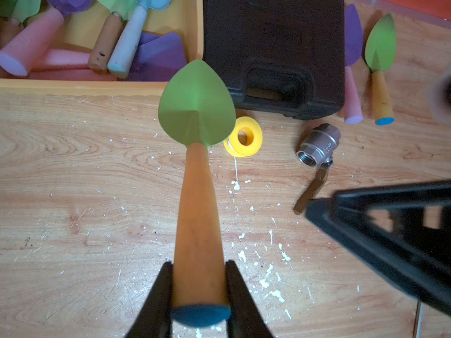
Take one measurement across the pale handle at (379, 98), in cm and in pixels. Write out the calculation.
Physical size: about 10.8 cm
Endpoints: (374, 71), (385, 124)
Apparent size = sqrt((385 - 374)^2 + (124 - 71)^2) = 54 px
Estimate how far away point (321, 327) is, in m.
0.33
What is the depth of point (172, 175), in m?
0.29
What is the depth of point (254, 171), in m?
0.32
